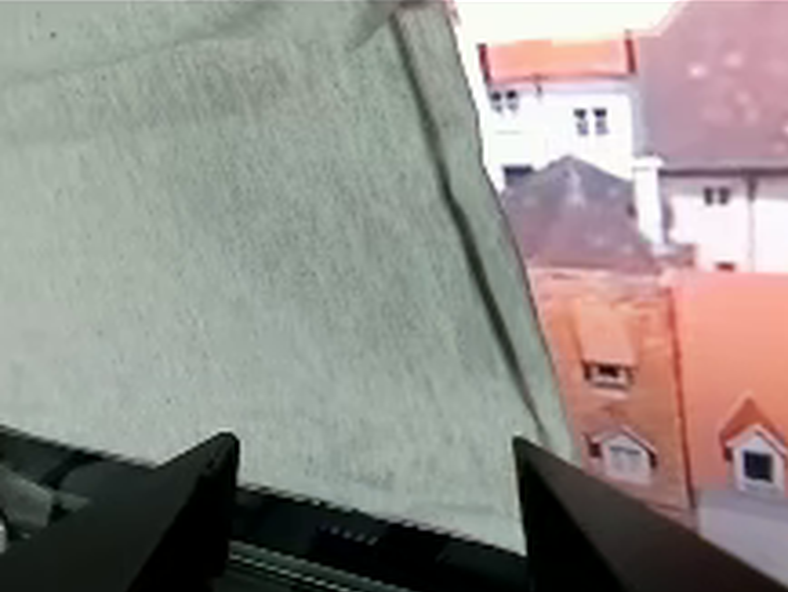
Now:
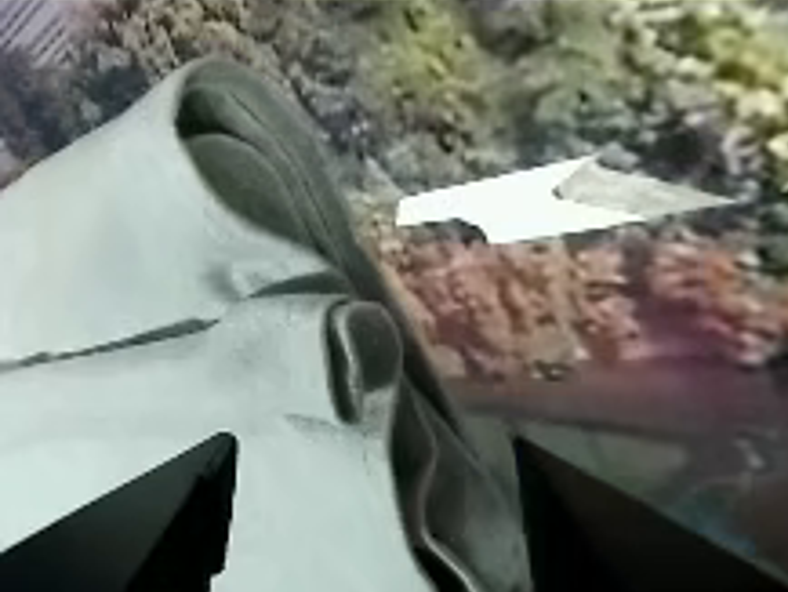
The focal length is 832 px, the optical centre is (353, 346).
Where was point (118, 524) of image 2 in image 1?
on the gripper
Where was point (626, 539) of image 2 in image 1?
on the gripper
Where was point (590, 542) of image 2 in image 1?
on the gripper
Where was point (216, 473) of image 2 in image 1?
on the gripper
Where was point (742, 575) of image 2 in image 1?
on the gripper
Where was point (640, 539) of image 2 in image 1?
on the gripper
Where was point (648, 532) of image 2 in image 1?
on the gripper
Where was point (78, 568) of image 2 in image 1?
on the gripper
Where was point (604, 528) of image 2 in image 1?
on the gripper
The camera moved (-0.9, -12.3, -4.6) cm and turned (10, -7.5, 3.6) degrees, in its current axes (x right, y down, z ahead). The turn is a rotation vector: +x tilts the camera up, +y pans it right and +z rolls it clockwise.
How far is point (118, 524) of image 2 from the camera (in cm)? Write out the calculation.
In image 1: it moves with the camera, so can't triangulate
Depth ≈ 12.0 cm
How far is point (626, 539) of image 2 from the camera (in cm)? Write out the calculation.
In image 1: it moves with the camera, so can't triangulate
Depth ≈ 11.8 cm
